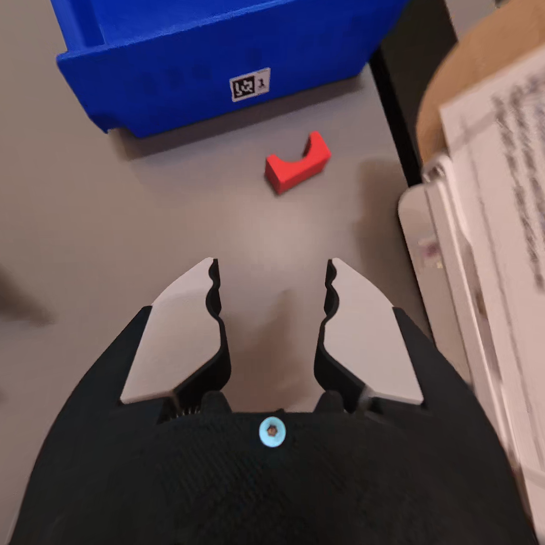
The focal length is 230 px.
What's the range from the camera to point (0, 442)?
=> Roughly 23 centimeters from the viewpoint.
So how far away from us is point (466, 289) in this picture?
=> I'd say 15 centimeters.
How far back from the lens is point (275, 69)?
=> Point (275, 69) sits about 22 centimeters away.
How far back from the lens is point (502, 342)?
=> Point (502, 342) sits about 15 centimeters away.
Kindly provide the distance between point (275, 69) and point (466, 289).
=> About 25 centimeters, straight-line.
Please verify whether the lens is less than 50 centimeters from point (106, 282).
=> Yep.
